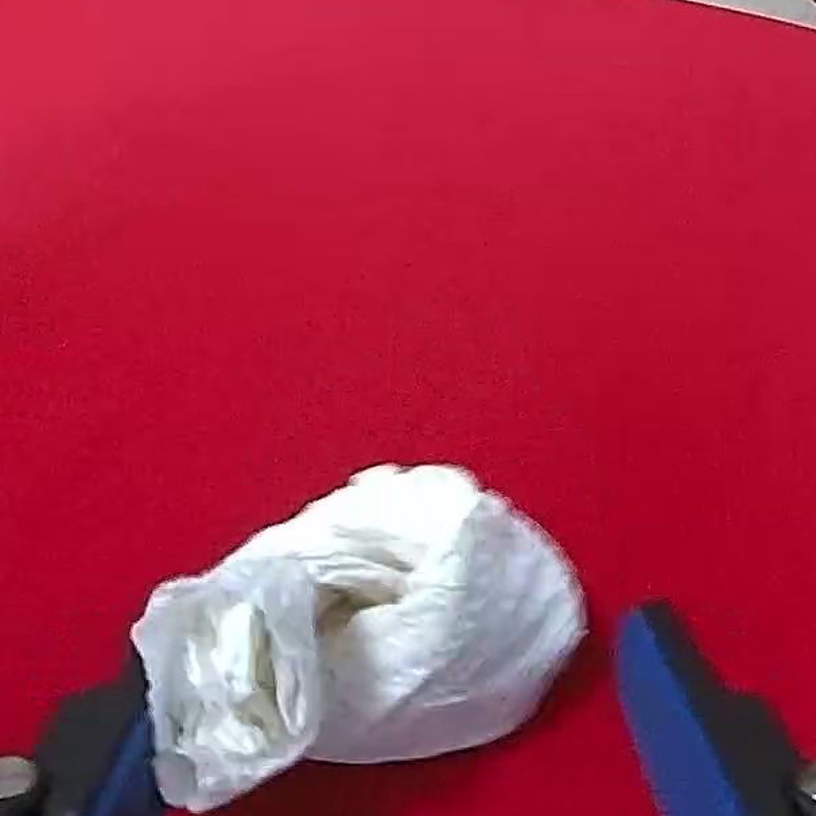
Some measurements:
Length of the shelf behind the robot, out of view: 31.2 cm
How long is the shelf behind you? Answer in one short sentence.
The shelf is 31.2 cm long.
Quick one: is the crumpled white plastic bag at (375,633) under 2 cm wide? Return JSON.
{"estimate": false}
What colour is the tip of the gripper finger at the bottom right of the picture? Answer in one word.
Blue
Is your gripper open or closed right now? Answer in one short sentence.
The gripper is open.
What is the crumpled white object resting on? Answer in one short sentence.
It is resting on a red surface.
